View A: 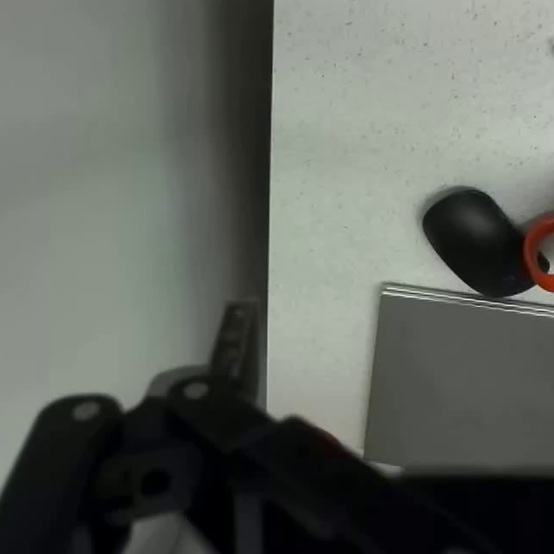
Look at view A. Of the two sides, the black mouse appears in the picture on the right.
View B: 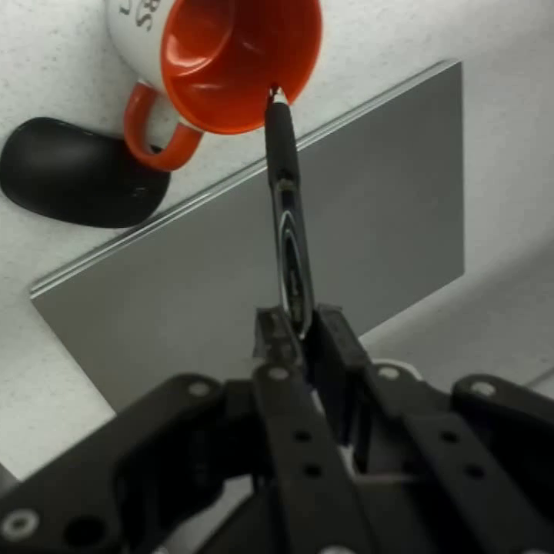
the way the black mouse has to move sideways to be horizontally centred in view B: right.
